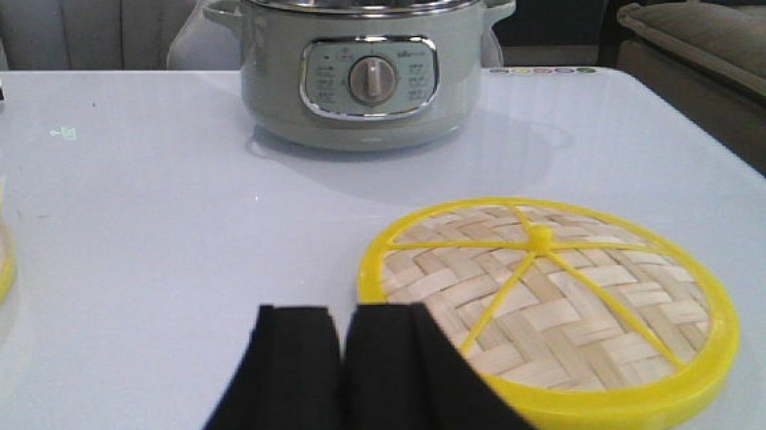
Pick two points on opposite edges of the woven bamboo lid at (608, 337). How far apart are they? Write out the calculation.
True size ≈ 21.3 cm
Opposite edges: (428, 209), (705, 406)
Apparent size = √((705 − 428)² + (406 − 209)²) = 340 px
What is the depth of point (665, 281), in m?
0.39
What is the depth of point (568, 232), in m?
0.43
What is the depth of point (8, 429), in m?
0.33
